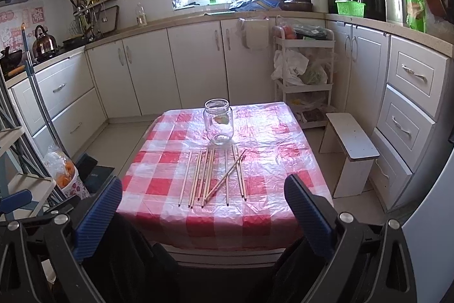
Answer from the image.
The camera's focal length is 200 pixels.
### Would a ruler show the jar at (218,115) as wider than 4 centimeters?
yep

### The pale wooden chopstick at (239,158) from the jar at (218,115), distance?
They're about 12.9 centimeters apart.

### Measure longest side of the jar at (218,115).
It's 13.3 centimeters long.

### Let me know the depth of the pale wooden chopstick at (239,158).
Approximately 49.8 centimeters.

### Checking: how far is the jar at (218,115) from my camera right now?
The camera is 52.9 centimeters from the jar at (218,115).

